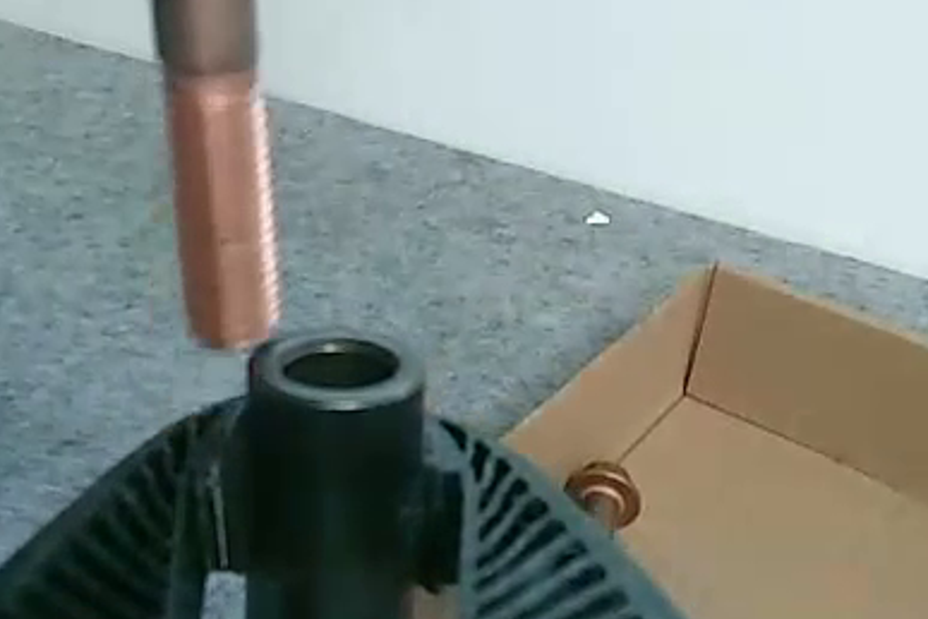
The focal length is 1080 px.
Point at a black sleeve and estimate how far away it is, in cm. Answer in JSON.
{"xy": [327, 548], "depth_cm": 11.1}
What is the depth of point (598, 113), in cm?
49.7
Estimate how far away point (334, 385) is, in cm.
12.1
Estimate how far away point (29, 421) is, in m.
0.337
